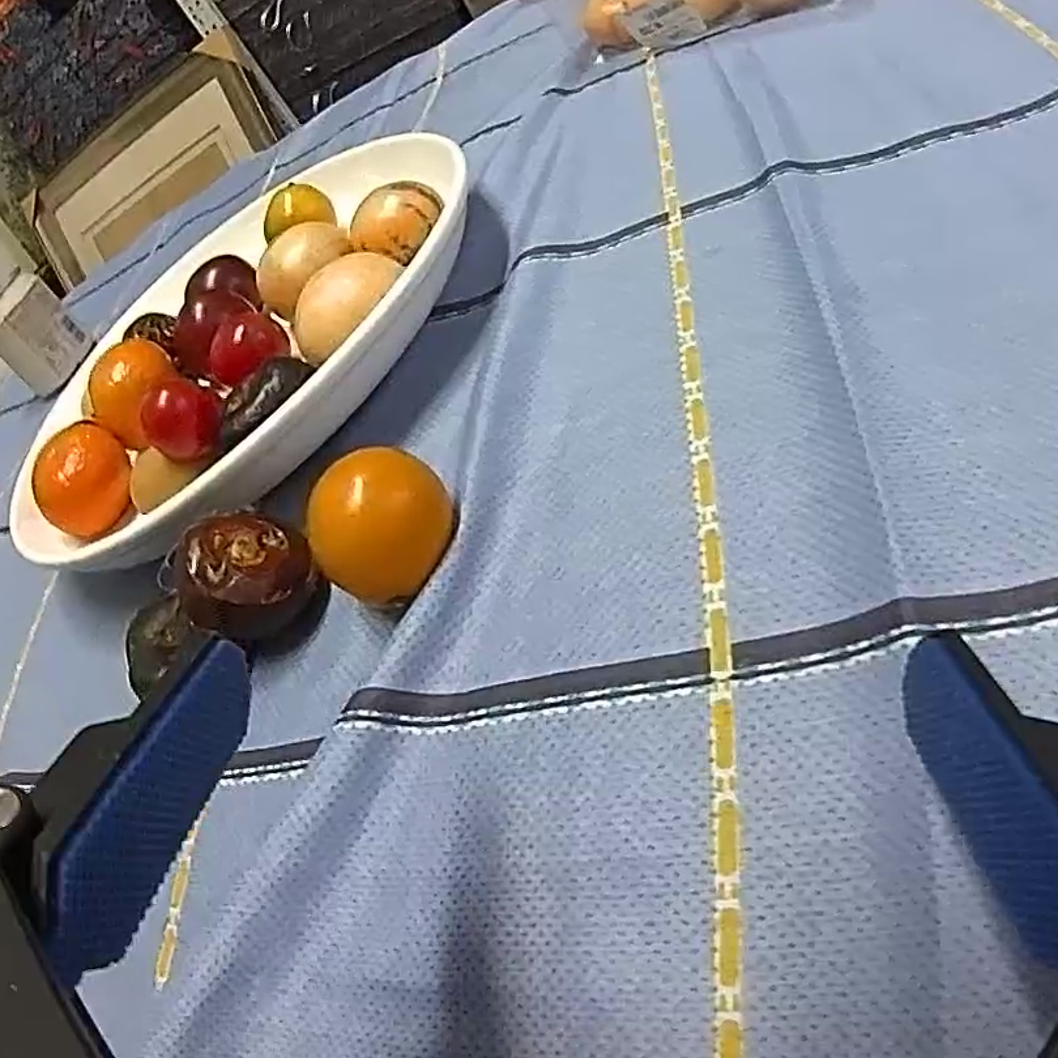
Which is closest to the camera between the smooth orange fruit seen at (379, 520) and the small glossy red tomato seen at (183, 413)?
the smooth orange fruit
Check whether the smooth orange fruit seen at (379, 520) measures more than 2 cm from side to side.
yep
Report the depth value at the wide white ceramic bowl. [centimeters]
Somewhere near 22.6 cm.
